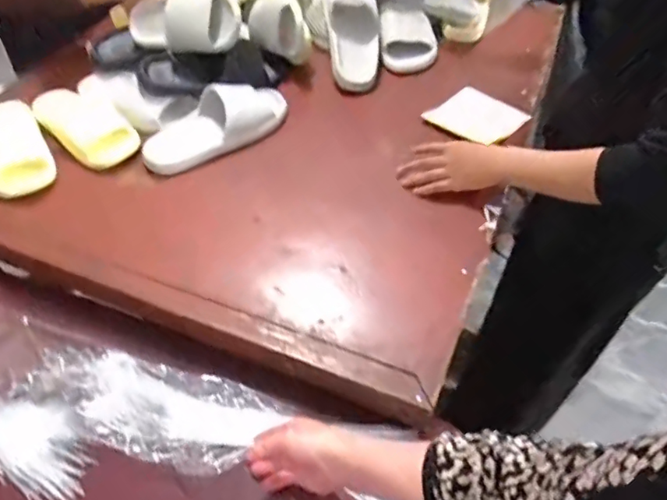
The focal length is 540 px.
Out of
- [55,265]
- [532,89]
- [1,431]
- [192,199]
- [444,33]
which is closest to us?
[1,431]

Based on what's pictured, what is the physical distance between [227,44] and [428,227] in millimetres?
483

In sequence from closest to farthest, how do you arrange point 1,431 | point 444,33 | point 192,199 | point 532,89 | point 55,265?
point 1,431, point 55,265, point 192,199, point 532,89, point 444,33

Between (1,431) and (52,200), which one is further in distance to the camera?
(52,200)

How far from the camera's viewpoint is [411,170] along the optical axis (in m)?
0.861

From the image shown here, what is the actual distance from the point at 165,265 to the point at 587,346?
0.656m

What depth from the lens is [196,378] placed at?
74.4cm

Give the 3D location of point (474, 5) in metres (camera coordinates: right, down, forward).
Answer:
(0.302, -0.526, 1.168)

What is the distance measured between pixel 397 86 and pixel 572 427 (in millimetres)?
998

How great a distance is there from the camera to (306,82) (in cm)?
105.8

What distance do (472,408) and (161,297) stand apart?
54.9 centimetres

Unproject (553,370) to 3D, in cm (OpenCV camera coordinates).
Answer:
(35.3, 19.3, 88.2)

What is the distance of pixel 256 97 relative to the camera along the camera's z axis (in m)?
0.945

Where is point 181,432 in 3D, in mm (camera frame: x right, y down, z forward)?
(-194, 232, 694)

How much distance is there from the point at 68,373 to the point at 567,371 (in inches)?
29.56

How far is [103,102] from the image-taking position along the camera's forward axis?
0.993 meters

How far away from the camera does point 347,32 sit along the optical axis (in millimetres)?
1059

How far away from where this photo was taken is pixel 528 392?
90.4 centimetres

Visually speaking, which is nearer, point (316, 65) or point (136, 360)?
point (136, 360)

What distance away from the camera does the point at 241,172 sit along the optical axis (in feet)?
2.972

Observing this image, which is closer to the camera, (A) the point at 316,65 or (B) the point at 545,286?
(B) the point at 545,286

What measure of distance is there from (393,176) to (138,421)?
1.697ft

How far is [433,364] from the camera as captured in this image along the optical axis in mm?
675
